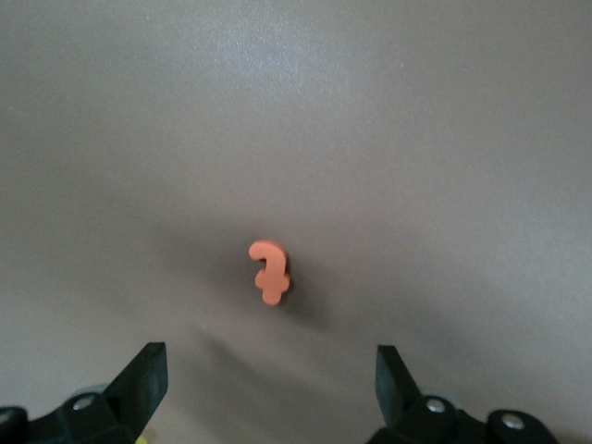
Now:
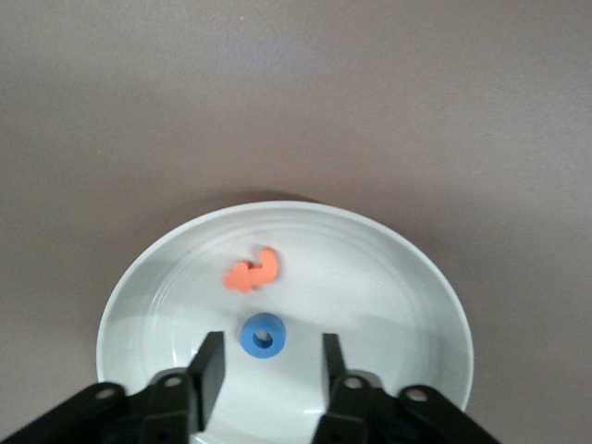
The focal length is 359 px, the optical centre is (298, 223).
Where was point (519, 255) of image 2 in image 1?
out of view
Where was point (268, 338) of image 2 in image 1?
out of view
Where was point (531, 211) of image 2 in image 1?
out of view
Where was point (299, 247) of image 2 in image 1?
out of view
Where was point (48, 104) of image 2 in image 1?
[441, 309]
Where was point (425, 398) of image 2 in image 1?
on the gripper
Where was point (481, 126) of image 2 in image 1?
out of view
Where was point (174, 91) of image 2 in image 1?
[567, 337]
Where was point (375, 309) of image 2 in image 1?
out of view
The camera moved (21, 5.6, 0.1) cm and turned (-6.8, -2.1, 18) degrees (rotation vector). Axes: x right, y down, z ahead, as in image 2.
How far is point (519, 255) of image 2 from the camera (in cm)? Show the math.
Match in image 1: out of view, so can't triangulate
Depth ≈ 19.4 cm
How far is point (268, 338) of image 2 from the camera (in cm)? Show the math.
Match in image 1: out of view, so can't triangulate
Depth ≈ 20.1 cm
